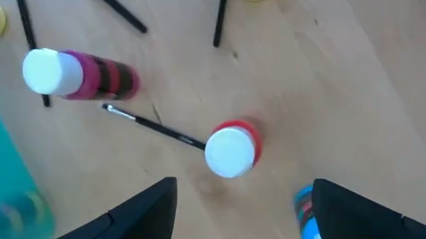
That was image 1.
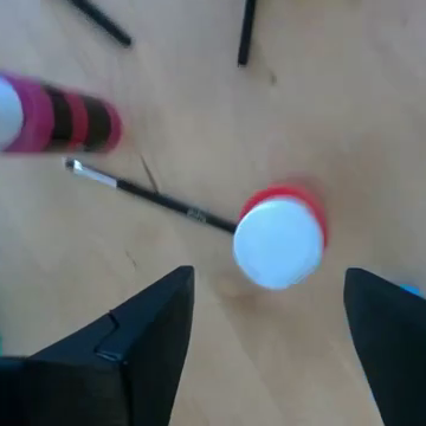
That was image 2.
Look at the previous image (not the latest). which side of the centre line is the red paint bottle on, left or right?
Left.
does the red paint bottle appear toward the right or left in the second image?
Right.
